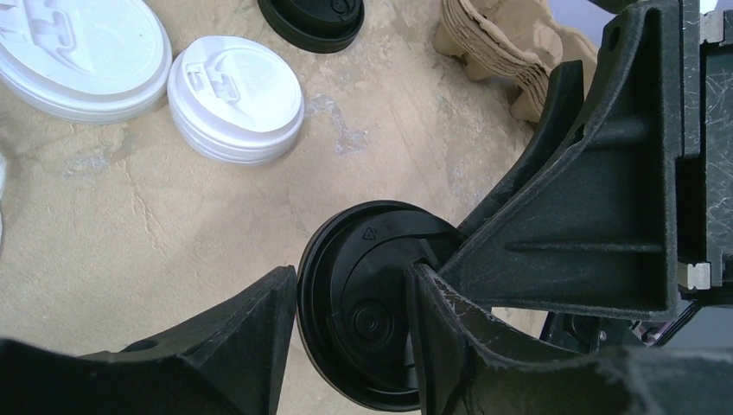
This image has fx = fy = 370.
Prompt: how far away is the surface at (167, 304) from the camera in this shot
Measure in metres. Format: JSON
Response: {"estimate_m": 0.218}

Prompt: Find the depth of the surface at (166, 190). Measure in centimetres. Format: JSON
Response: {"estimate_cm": 23.3}

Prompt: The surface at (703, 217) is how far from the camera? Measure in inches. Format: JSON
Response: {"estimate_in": 4.7}

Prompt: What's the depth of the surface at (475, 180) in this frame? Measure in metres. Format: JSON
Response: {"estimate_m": 0.352}

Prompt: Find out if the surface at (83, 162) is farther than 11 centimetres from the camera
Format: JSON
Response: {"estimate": true}

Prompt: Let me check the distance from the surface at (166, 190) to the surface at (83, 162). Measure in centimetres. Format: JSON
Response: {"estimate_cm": 4.6}

